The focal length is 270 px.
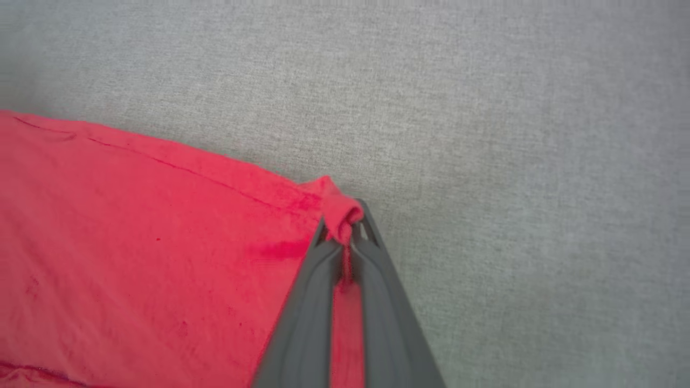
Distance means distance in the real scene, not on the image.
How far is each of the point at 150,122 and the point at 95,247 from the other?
89mm

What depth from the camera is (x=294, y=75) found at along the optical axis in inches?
6.81

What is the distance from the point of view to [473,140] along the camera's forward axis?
0.493 feet

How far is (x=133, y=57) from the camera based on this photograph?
196 millimetres

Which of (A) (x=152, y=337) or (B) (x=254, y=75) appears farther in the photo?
(B) (x=254, y=75)

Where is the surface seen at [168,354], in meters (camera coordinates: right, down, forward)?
(-0.097, 0.091, 0.141)

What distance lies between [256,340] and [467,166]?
0.148 metres

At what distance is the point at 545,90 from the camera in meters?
0.153

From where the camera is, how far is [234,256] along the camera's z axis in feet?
0.474

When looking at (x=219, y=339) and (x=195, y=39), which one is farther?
(x=195, y=39)

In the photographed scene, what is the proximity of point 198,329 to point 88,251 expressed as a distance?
9.2 cm

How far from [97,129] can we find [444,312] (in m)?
0.249

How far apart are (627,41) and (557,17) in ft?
0.150

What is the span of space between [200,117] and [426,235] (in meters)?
0.163

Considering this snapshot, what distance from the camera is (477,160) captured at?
148mm

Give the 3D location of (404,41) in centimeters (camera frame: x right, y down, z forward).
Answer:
(4.0, -9.8, 17.0)

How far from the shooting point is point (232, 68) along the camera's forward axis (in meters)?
0.181

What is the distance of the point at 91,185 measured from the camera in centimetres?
16.7

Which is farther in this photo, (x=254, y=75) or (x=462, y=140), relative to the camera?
(x=254, y=75)

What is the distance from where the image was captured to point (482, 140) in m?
0.150

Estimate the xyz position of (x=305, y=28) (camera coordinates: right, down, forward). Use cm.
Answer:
(-2.7, -11.4, 18.2)
